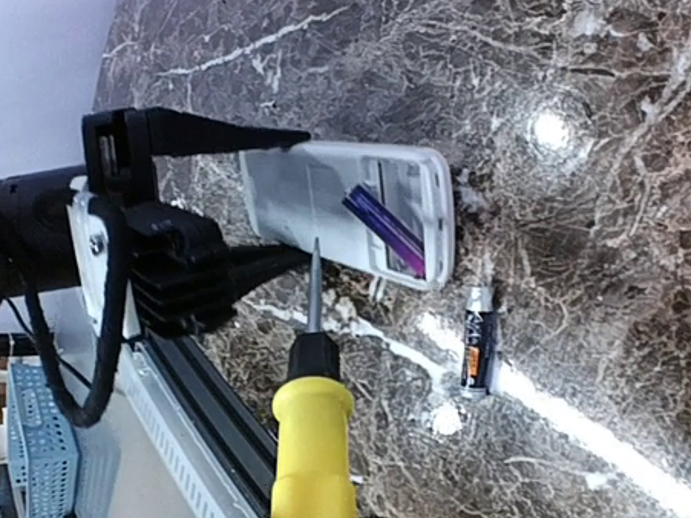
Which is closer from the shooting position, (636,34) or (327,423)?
(327,423)

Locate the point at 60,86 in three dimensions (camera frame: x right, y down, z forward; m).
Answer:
(-0.409, -0.257, 0.658)

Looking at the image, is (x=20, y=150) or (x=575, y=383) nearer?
(x=575, y=383)

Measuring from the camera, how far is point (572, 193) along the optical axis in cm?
16.8

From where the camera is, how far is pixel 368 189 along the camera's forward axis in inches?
8.20

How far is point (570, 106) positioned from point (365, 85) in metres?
0.109

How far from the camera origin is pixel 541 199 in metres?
0.177

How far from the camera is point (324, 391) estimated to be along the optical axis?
11.4cm

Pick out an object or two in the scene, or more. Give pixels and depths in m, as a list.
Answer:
- yellow-handled screwdriver [313, 474]: 0.096 m

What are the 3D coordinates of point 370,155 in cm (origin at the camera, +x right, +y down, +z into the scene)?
(1.0, -4.0, 20.2)

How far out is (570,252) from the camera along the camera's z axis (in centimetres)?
16.8

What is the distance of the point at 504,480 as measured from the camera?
0.589 feet

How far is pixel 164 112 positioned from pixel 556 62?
15.0 centimetres

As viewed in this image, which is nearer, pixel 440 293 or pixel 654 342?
pixel 654 342

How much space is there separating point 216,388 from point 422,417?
0.181m

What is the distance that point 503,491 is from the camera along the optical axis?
17.9 cm

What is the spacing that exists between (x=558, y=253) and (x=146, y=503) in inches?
17.67

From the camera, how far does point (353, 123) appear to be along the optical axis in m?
0.253
